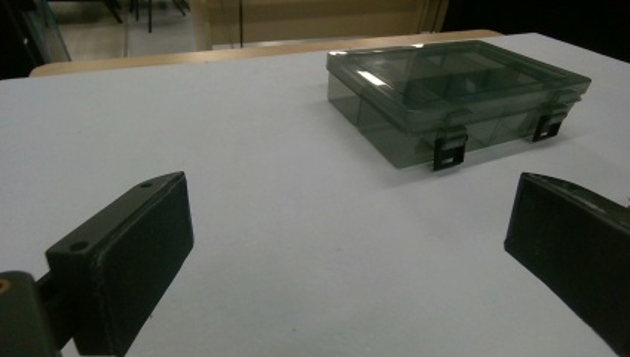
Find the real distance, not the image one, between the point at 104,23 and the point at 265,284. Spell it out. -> three hundred sixty-two centimetres
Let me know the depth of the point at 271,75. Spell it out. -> thirty-eight centimetres
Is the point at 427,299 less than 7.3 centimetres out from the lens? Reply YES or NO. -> NO
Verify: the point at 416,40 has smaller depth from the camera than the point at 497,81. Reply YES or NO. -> NO
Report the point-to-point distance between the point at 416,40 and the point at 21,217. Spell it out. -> fifty-nine centimetres
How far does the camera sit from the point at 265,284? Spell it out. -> seventeen centimetres
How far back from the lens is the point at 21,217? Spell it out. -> nineteen centimetres
